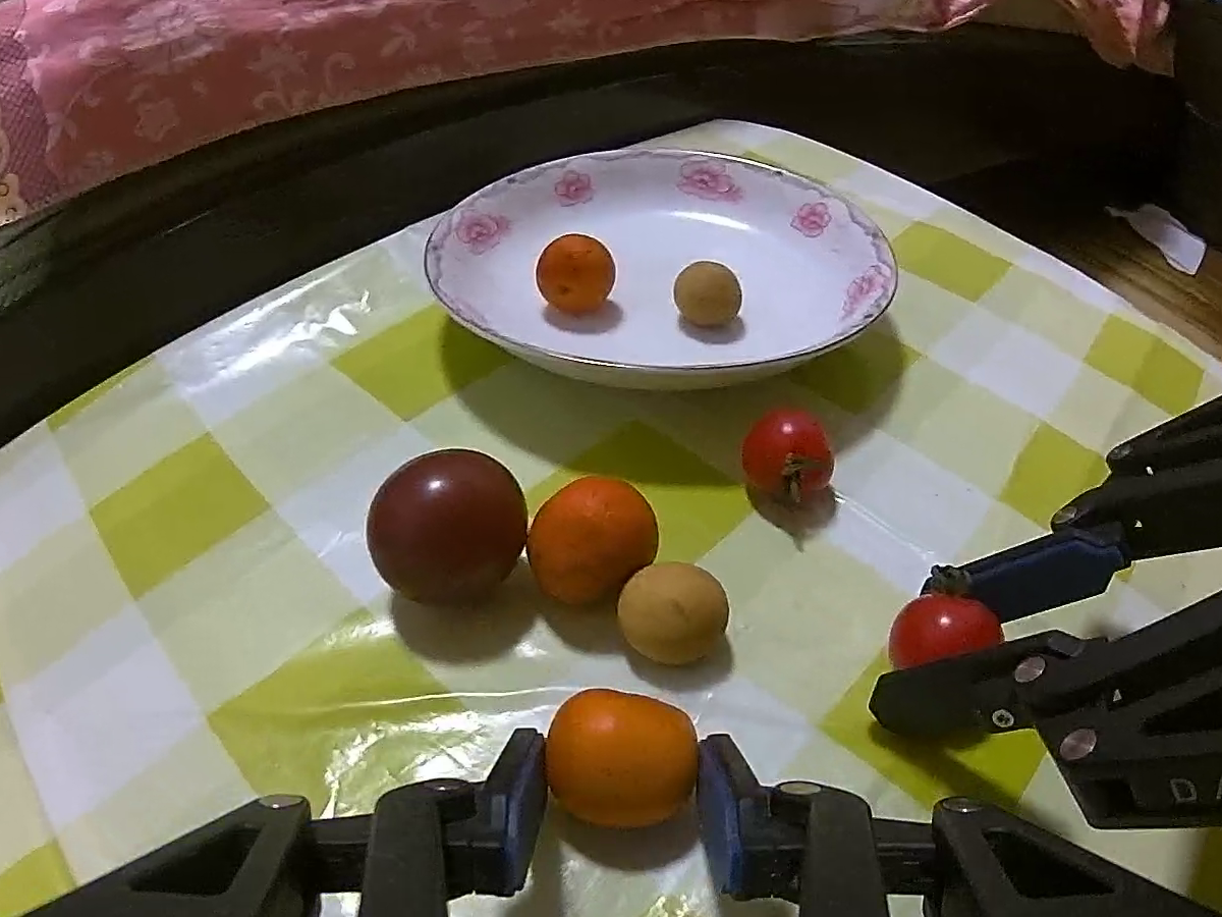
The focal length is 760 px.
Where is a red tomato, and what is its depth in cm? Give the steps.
Location: (788, 461)
Opposite edges: (771, 411), (801, 502)
Span in pixels = sqrt((801 - 771)^2 + (502 - 411)^2) = 96 px
Real span ≈ 2.9 cm
Distance from the camera = focal length * real span / span in pixels = 760 * 2.9 / 96 = 23.0 cm
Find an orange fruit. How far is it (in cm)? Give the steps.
Location: (618, 755)
Opposite edges: (609, 826), (632, 694)
Span in pixels = sqrt((632 - 609)^2 + (826 - 694)^2) = 134 px
Real span ≈ 2.7 cm
Distance from the camera = focal length * real span / span in pixels = 760 * 2.7 / 134 = 15.3 cm
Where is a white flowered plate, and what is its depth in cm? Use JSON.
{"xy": [817, 272], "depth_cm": 28.9}
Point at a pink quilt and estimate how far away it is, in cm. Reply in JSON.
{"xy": [58, 88], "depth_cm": 19.6}
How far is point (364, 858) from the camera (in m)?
0.093
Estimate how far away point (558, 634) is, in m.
0.197
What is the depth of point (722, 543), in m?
0.218
